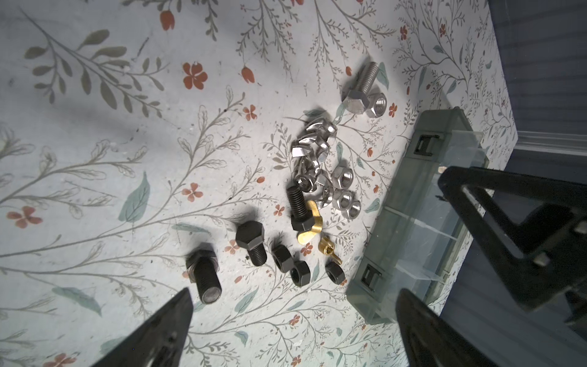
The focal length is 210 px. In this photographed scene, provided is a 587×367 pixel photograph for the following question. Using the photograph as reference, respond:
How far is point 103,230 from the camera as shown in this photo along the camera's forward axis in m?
0.138

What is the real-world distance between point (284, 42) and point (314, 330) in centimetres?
33.6

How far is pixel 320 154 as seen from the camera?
209 millimetres

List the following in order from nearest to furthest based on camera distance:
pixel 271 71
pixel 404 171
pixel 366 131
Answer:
pixel 271 71
pixel 366 131
pixel 404 171

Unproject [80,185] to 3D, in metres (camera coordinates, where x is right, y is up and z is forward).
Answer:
(-0.131, -0.001, 0.126)

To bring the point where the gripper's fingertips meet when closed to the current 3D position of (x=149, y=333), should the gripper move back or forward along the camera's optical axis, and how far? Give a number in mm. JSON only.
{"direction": "back", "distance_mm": 26}

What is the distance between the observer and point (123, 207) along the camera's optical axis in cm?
14.0

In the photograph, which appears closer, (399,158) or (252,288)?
(252,288)

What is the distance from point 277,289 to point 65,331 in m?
0.169

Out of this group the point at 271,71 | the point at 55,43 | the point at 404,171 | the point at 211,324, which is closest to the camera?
the point at 55,43

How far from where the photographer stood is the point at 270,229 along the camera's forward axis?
0.211 metres

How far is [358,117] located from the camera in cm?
24.0

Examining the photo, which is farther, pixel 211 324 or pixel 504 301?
pixel 504 301

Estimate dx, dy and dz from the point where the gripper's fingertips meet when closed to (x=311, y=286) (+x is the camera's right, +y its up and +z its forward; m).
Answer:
(0.024, -0.074, 0.175)

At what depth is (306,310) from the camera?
0.277 meters

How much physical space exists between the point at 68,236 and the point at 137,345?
11.5 cm

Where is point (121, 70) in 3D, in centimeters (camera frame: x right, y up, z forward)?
(-10.3, 6.3, 12.3)

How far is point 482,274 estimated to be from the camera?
2.049 ft

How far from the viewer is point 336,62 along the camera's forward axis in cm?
20.4

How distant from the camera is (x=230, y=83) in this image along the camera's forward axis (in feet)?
0.517

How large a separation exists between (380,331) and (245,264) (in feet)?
1.268

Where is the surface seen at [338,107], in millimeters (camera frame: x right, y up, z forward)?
(48, 76, 220)

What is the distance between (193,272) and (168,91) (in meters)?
0.129

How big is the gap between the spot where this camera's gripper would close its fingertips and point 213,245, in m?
0.113

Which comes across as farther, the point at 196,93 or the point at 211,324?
the point at 211,324

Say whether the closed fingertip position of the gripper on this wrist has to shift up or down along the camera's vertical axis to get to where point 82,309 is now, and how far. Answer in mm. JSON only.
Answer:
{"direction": "down", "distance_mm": 31}

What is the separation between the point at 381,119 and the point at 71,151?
11.23 inches
